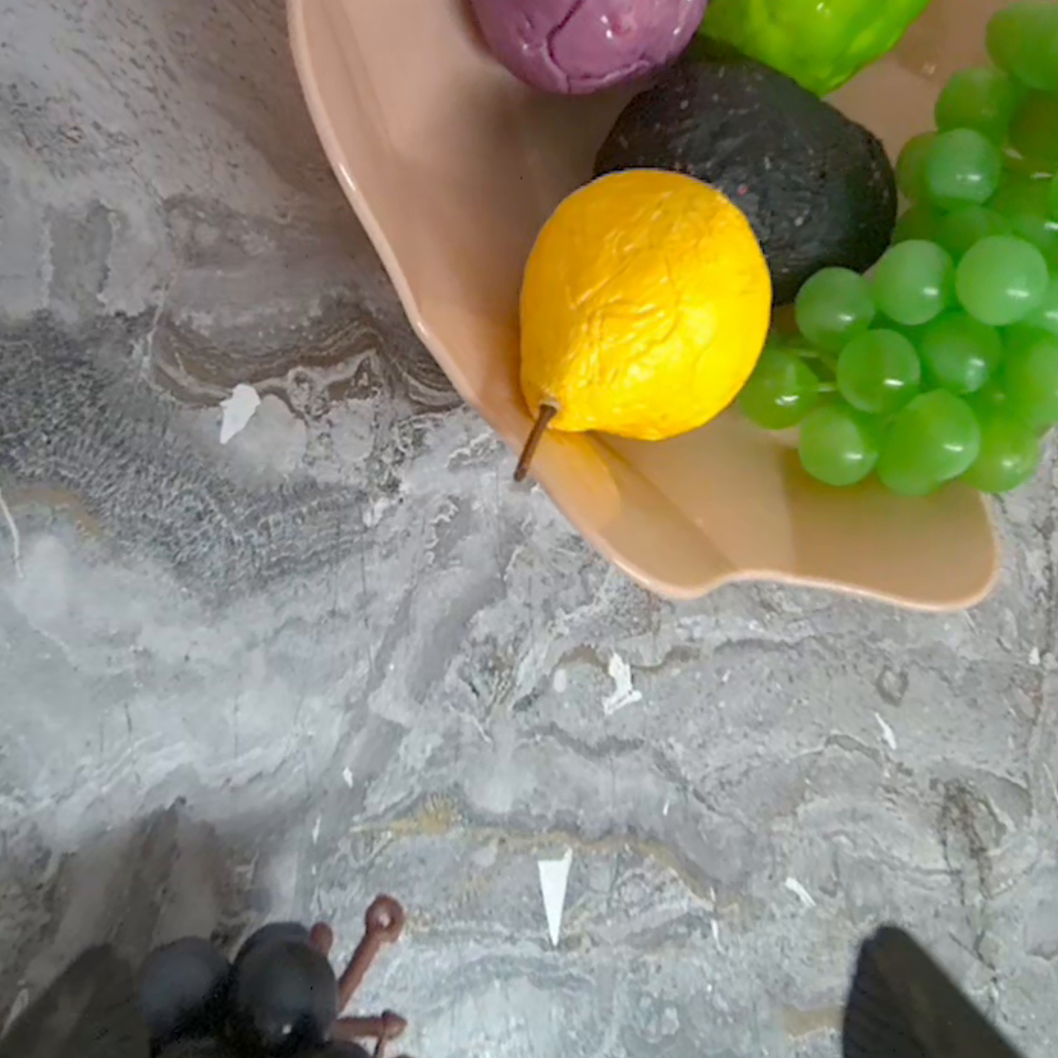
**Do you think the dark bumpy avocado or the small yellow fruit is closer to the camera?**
the small yellow fruit

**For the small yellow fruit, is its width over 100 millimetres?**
nope

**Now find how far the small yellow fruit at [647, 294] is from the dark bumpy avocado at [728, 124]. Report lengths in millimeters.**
61 millimetres

